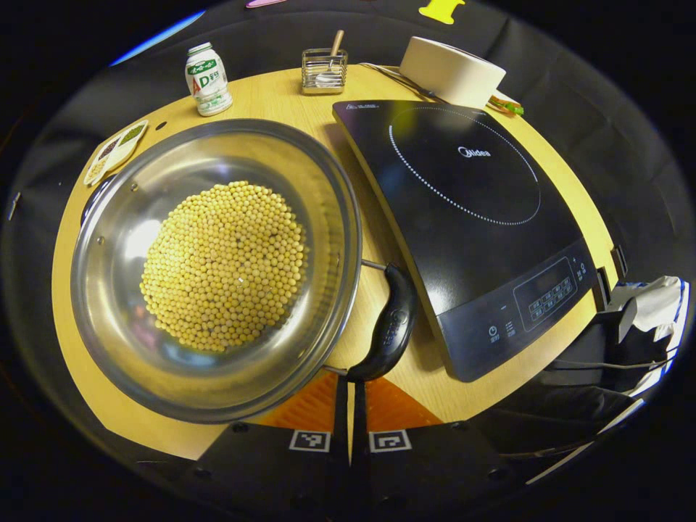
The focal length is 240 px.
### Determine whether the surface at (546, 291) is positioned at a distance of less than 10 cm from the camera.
no

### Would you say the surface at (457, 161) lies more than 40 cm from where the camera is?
no

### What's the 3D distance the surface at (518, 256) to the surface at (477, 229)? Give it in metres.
0.052 m

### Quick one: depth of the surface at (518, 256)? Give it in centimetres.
17.0 cm

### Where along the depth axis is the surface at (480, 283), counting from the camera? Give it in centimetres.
16.1 cm

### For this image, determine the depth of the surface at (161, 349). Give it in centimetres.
15.2 cm

